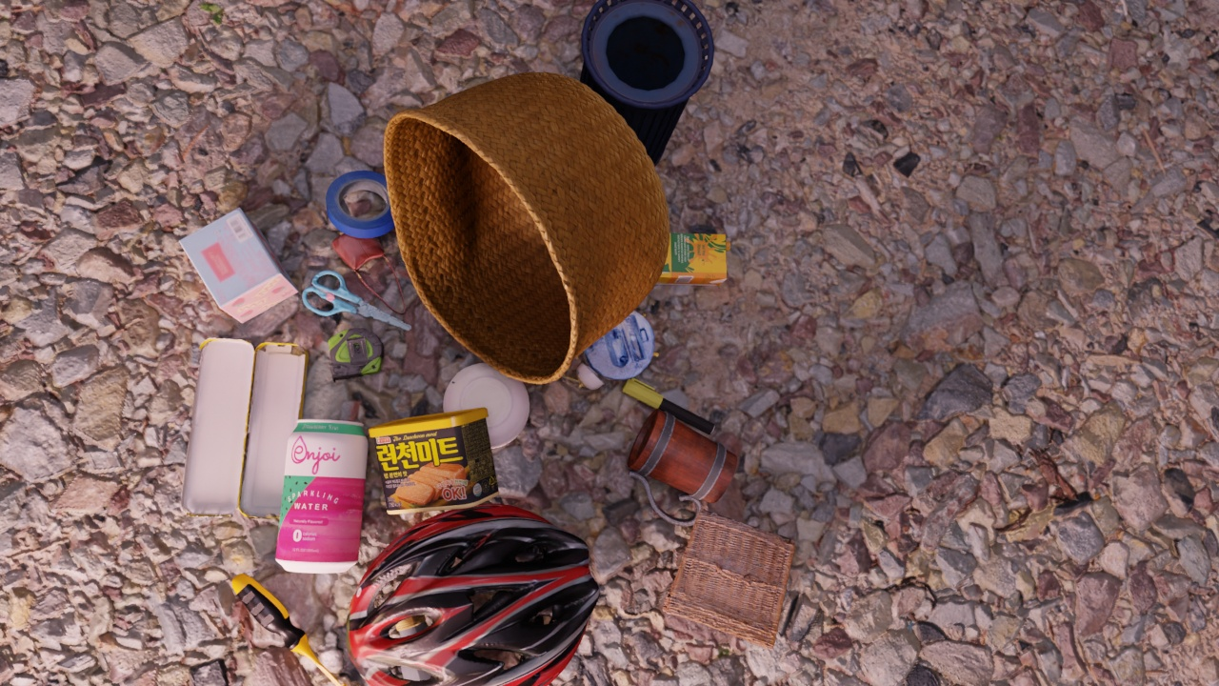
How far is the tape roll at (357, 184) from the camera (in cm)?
106.6
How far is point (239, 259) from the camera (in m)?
0.975
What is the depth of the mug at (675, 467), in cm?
105.3
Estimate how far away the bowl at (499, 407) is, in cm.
104.5
